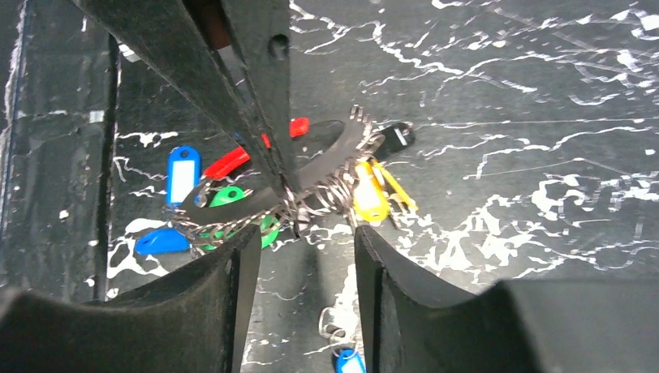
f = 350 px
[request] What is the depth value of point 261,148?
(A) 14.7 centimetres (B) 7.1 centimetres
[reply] (A)
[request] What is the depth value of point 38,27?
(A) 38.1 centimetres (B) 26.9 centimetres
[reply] (B)
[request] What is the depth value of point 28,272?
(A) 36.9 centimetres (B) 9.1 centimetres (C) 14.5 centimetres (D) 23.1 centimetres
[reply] (D)
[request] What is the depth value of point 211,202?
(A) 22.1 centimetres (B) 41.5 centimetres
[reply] (A)
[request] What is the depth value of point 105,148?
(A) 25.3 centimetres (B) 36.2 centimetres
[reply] (A)
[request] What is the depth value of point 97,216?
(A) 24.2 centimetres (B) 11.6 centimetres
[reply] (A)
